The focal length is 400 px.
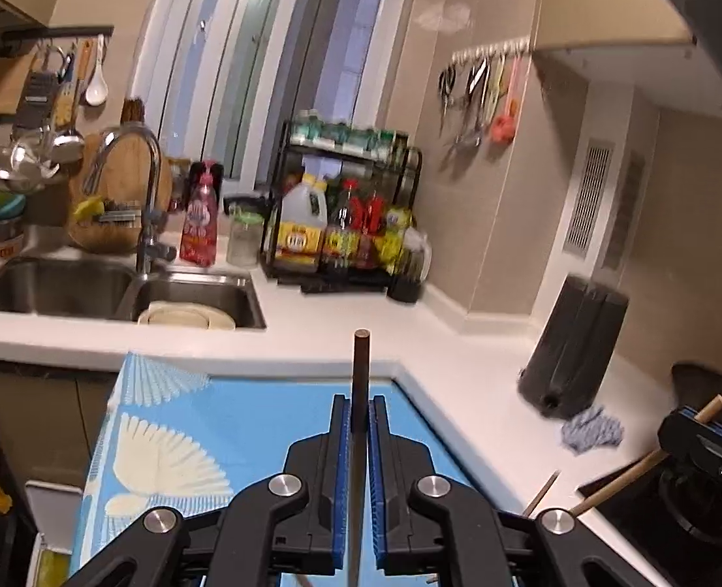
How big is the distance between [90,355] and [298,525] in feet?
2.07

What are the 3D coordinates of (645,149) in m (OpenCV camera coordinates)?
(0.711, -0.366, 0.774)

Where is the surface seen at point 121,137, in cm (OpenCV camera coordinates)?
(-52.3, -34.5, 71.7)

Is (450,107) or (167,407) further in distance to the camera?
(450,107)

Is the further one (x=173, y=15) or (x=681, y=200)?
(x=173, y=15)

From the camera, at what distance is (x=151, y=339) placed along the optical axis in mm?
615

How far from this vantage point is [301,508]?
7.4 centimetres

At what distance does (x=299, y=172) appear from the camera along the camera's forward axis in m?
1.04

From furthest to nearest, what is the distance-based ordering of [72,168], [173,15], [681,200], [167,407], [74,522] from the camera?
[173,15] > [72,168] > [681,200] > [74,522] > [167,407]

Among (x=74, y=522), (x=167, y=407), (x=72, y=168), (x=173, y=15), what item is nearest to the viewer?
(x=167, y=407)

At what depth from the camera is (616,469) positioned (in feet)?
1.65

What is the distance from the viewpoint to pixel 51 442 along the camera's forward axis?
1.830 feet

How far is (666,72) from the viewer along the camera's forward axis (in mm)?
531

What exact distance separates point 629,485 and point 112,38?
153.3 cm

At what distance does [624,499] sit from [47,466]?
3.371ft

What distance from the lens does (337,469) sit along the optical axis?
8.6 cm

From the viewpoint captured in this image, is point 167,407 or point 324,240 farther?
point 324,240

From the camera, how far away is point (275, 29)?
3.391ft

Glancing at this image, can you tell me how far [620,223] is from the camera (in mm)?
821

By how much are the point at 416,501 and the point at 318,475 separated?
23 millimetres

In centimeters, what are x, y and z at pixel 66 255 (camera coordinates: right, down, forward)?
(-80.4, -11.0, 88.1)

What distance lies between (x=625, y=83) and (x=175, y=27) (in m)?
1.27

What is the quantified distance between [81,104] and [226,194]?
543 mm
